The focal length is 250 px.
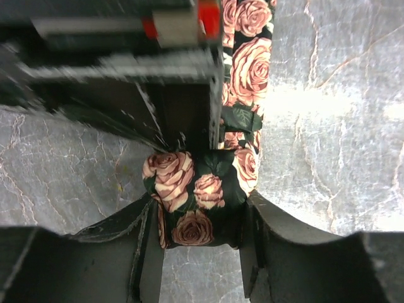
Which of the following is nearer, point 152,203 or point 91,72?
point 91,72

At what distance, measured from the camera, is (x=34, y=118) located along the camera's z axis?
0.500 feet

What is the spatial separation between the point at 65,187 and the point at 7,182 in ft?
0.120

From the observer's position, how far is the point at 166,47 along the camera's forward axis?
0.062 meters

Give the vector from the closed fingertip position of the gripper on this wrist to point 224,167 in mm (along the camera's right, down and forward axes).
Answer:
(10, -12, -37)

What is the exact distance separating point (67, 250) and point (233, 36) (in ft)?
0.364

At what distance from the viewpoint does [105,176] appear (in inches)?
6.13

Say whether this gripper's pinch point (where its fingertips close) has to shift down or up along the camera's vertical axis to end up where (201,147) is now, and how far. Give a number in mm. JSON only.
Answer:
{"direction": "up", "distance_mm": 21}

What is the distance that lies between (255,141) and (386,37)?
11.7 cm

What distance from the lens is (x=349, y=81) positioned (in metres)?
0.155

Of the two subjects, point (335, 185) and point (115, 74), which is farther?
point (335, 185)

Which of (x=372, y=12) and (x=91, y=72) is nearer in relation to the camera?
(x=91, y=72)

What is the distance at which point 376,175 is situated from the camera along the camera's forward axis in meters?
0.160

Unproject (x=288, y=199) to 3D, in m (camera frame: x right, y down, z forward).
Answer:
(0.053, 0.030, 0.159)

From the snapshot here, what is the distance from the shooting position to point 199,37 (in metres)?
0.061

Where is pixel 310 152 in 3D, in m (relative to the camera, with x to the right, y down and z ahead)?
(0.067, 0.000, 0.158)

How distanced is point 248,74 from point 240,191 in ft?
0.181

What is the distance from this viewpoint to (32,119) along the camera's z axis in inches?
6.00

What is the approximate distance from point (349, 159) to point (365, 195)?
0.027 metres

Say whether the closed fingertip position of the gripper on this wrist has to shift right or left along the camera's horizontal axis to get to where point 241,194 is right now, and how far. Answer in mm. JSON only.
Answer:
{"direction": "right", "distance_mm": 18}

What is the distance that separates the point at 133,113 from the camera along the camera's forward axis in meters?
0.089

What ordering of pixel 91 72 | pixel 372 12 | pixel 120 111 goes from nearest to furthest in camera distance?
pixel 91 72 → pixel 120 111 → pixel 372 12

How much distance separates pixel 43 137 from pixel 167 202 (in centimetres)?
10.1

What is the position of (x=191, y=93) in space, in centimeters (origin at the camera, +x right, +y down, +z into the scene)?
(-0.4, -1.8, 7.5)

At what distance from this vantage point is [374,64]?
0.509 ft

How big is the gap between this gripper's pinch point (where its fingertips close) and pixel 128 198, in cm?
4.9

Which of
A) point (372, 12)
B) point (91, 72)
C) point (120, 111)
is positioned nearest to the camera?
point (91, 72)
